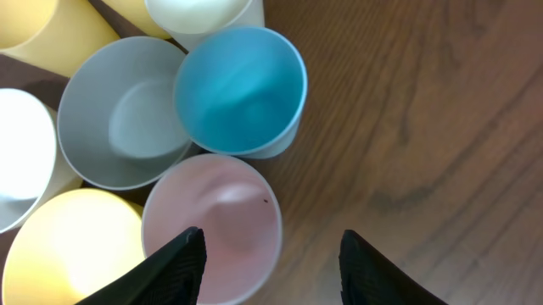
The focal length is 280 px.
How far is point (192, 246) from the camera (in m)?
0.082
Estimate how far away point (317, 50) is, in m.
0.237
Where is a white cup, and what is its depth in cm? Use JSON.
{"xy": [38, 176], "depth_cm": 25.8}
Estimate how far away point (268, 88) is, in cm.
22.3
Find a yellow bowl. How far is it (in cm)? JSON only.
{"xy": [76, 249], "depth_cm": 23.1}
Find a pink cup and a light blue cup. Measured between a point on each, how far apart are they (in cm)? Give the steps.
Pink cup: pixel (212, 194), depth ≈ 20.8 cm
Light blue cup: pixel (240, 93), depth ≈ 22.0 cm
Gap in the image plane ≈ 8.1 cm
Depth gap = 22.0 - 20.8 = 1.2 cm
Distance = √(gap in the image plane² + depth gap²) = √(8.1² + 1.2²) = 8.2 cm
